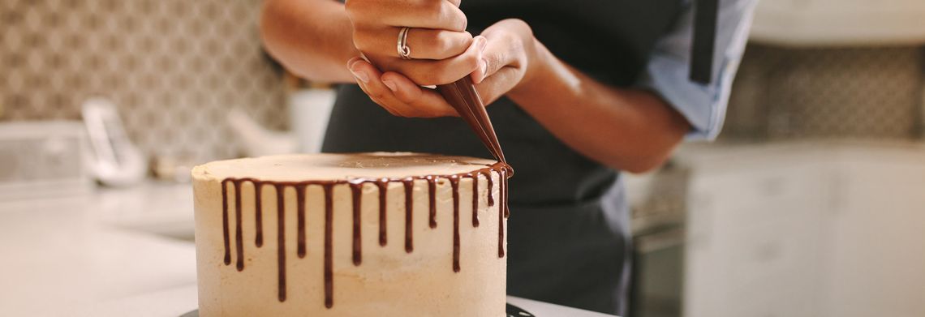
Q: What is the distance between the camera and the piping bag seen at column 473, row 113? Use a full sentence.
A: From the viewpoint of this photo, the piping bag seen at column 473, row 113 is 28.1 in away.
